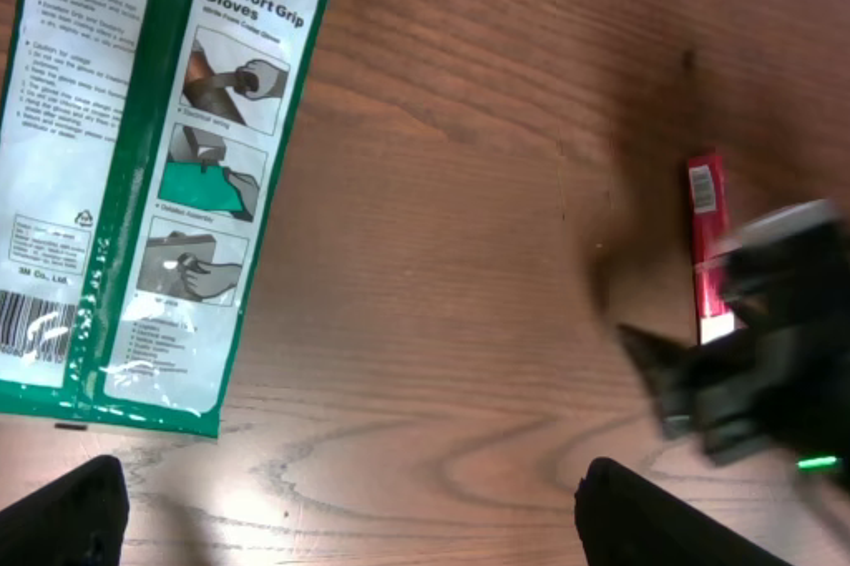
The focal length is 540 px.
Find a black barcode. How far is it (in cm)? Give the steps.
Pixel: (32, 321)
Edges: (24, 356), (37, 299)
Size in the image = sqrt((37 - 24)^2 + (356 - 299)^2) = 58 px
Actual size: about 3.0 cm
Depth = focal length * actual size / size in the image = 540 * 3.0 / 58 = 27.9 cm
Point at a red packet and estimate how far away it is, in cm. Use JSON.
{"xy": [706, 165], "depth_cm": 38.4}
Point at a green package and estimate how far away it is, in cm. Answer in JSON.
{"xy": [153, 80], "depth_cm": 25.9}
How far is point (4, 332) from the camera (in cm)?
26.3
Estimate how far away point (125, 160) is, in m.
0.262
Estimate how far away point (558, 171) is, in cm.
35.4
